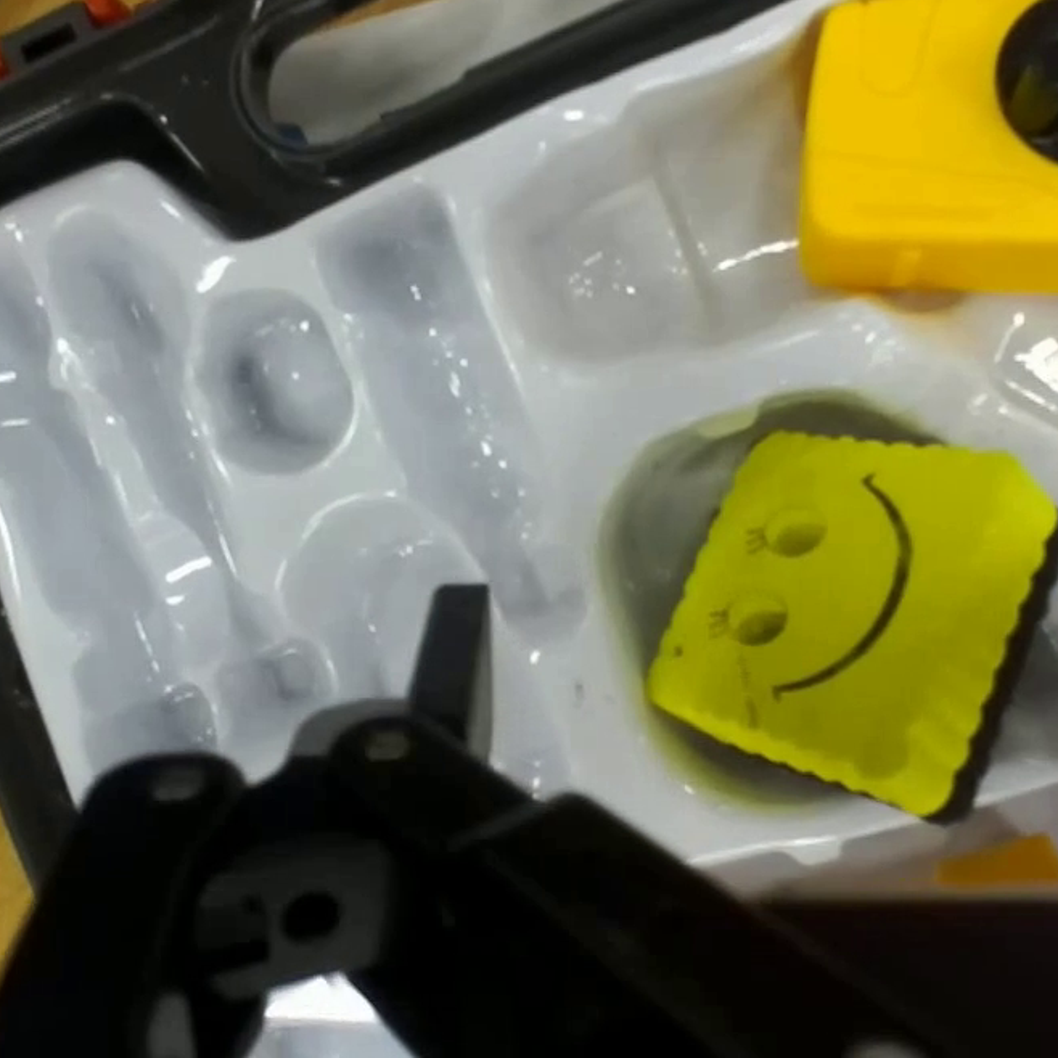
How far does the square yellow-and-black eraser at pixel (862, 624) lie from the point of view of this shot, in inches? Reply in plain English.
The depth of the square yellow-and-black eraser at pixel (862, 624) is 6.7 in.

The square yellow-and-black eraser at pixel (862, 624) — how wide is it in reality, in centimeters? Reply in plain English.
The true width of the square yellow-and-black eraser at pixel (862, 624) is 4.9 cm.

